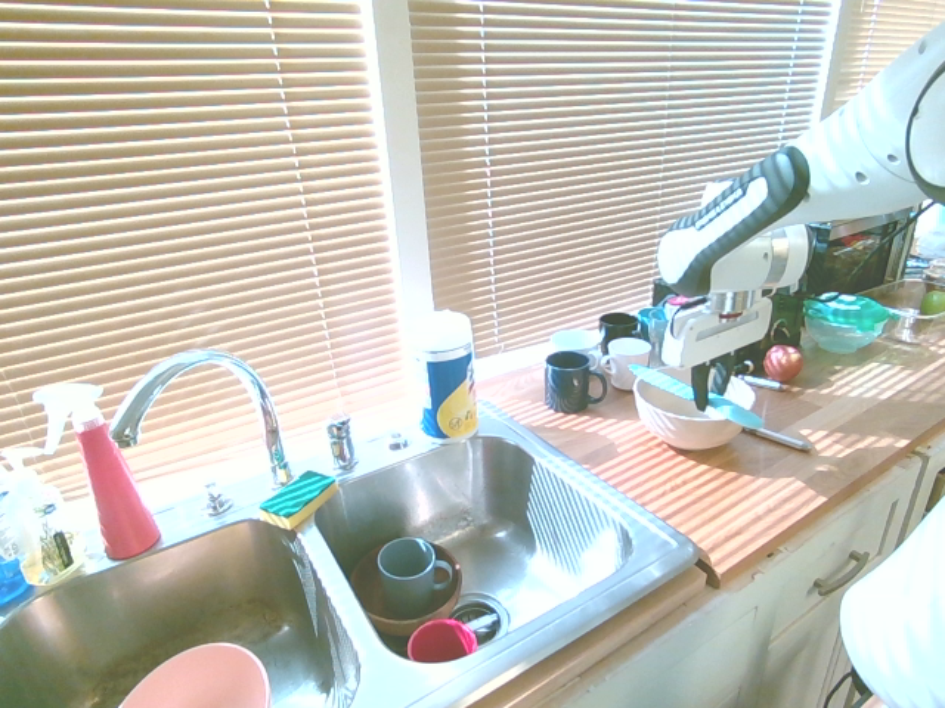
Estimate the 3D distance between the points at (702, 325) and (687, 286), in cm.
14.2
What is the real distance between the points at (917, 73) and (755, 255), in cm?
27.8
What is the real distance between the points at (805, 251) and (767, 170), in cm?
18.8
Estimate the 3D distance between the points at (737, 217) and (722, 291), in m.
0.143
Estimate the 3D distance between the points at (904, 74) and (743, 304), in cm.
40.6
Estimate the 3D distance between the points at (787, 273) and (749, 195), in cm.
17.4
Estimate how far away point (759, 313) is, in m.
0.882
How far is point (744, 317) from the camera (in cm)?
86.8
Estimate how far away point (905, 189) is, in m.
0.476
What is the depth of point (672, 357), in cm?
82.5
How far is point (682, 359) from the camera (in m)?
0.822
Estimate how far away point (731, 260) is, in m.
0.683
